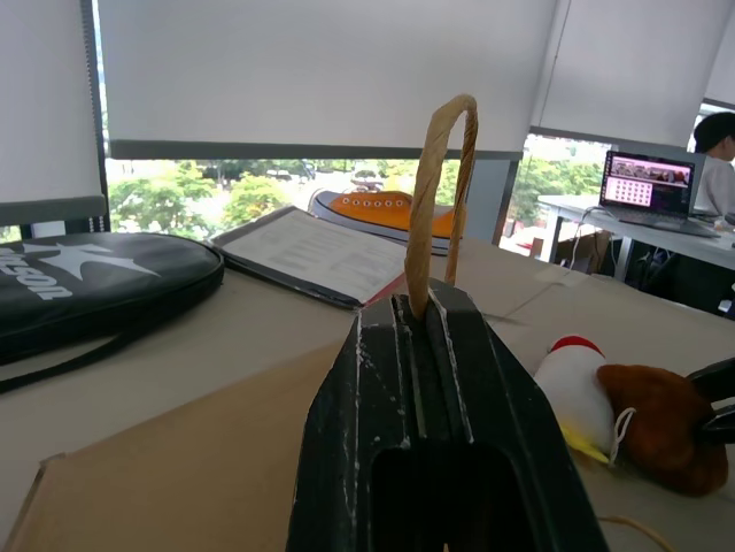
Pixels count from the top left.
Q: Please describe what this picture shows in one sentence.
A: A black gripper holds a twisted tan handle above a table with a black racket case, a clipboard with paper, an orange shoe-shaped item and plush toys, while a person sits near a laptop in the background.
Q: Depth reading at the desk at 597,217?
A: Roughly 1.370 metres
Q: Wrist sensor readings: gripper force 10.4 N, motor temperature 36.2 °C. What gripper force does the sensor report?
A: 10.4 N
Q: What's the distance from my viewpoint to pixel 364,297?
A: Roughly 0.489 metres
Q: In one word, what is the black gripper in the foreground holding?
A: Handle
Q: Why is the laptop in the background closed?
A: It is not closed; it is open.
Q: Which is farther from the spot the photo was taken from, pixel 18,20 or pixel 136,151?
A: Pixel 136,151
